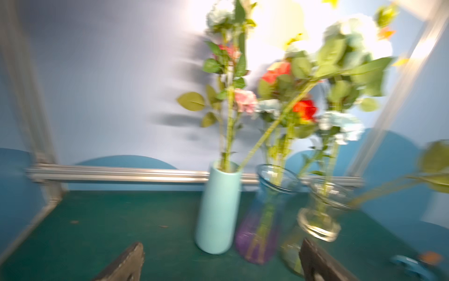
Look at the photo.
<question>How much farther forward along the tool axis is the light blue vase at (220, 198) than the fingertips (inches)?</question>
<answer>It's 7.2 in.</answer>
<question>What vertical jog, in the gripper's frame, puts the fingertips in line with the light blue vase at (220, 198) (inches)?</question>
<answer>Go 5.5 in down.</answer>
